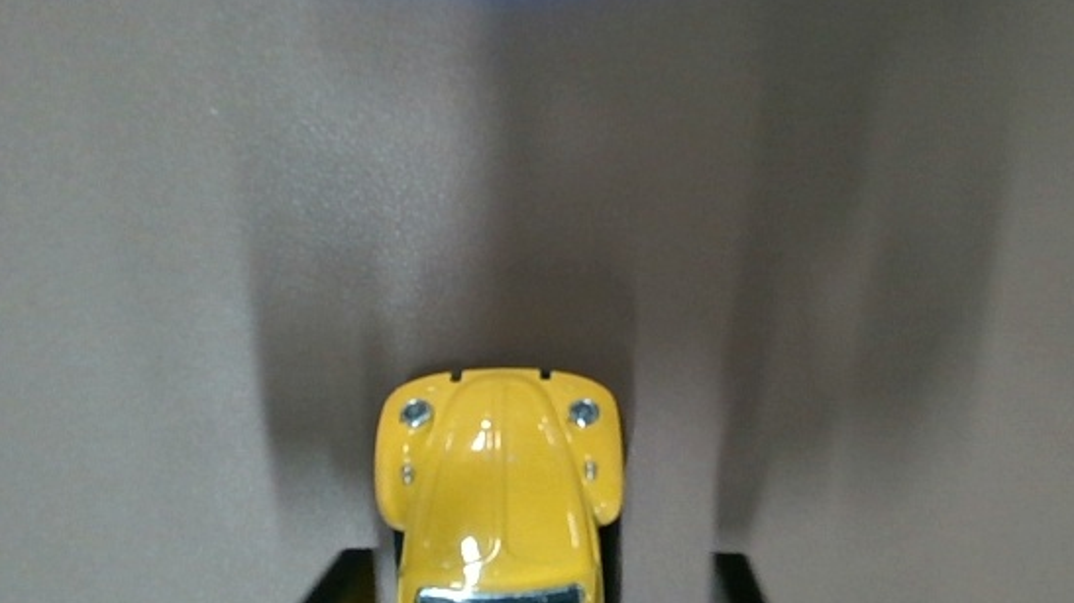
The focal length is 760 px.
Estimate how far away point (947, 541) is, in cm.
17.6
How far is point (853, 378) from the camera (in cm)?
16.3
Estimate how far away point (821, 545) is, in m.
0.174
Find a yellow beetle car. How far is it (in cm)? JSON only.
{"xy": [501, 462], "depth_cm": 14.0}
